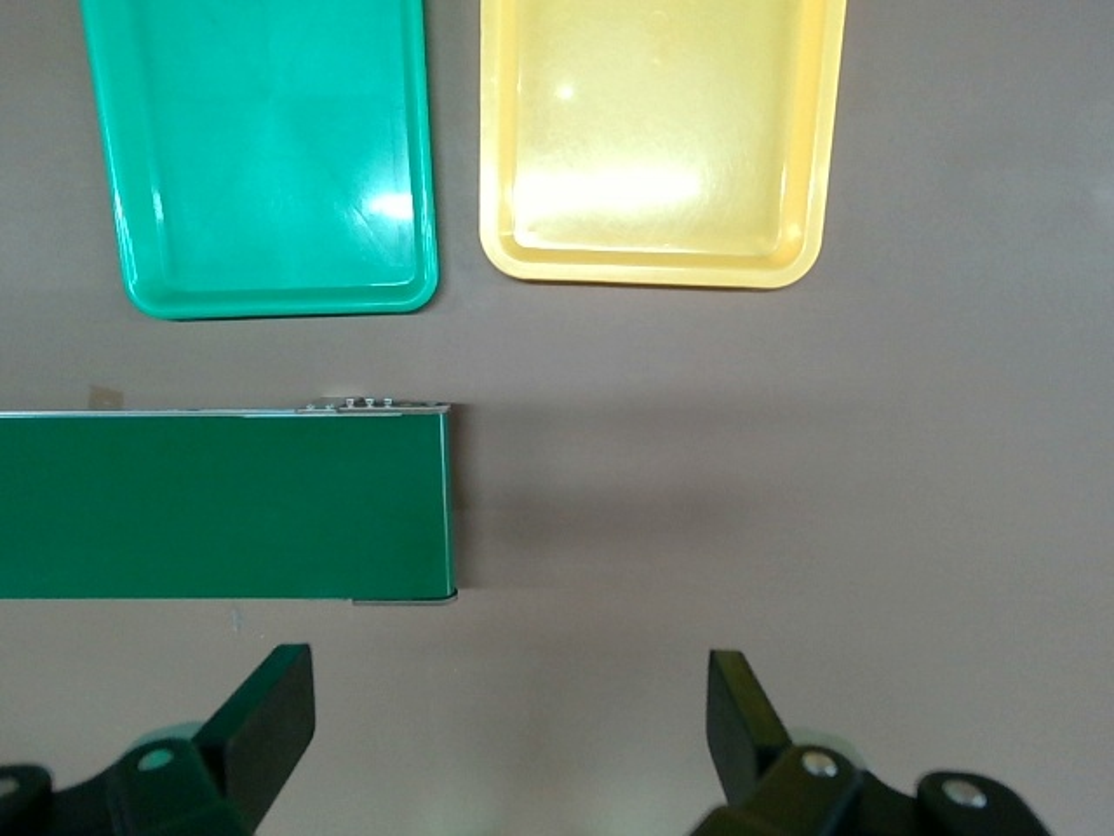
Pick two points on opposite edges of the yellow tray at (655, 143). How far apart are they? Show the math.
True size ≈ 26.5 cm
Edges: (483, 140), (831, 144)
Size in the image = √((831 − 483)² + (144 − 140)²) = 348 px
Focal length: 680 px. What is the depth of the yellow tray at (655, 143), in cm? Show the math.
Depth = focal length × true size / size in the image = 680 × 26.5 / 348 = 51.8 cm
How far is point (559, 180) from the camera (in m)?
0.53
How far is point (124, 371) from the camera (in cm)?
56.9
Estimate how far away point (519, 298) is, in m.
0.55
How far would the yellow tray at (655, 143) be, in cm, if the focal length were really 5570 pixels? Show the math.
Depth = focal length × true size / size in the image = 5570 × 26.5 / 348 = 424.2 cm
